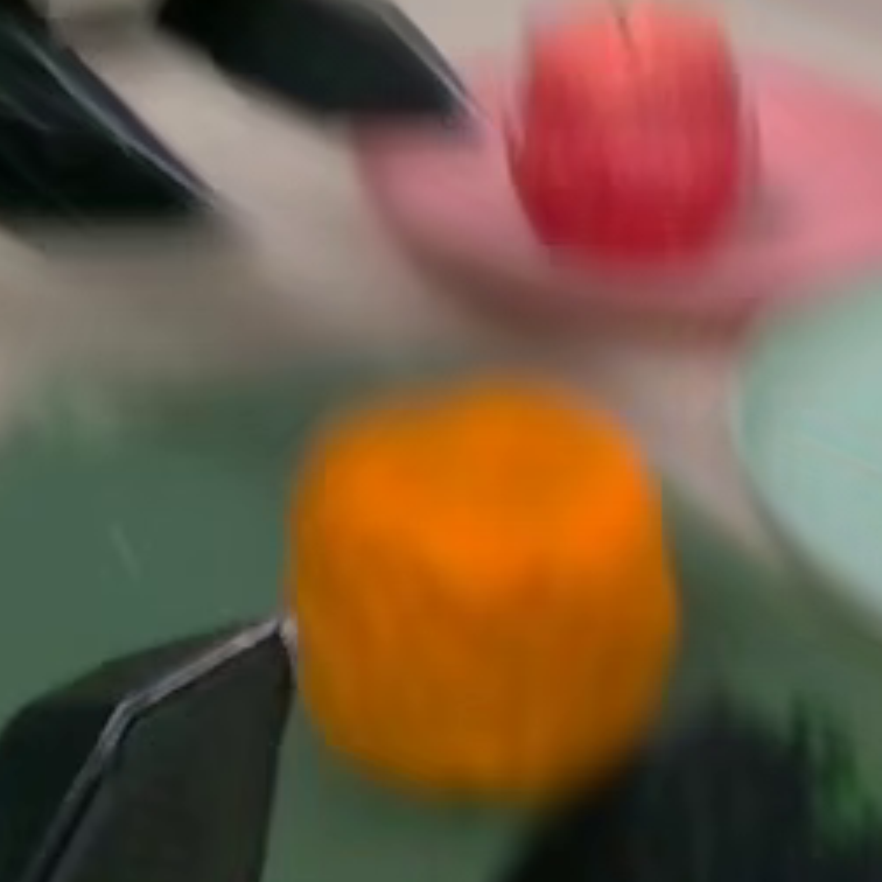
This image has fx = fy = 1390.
the orange round toy fruit at <477, 533> real width (inches): 2.5
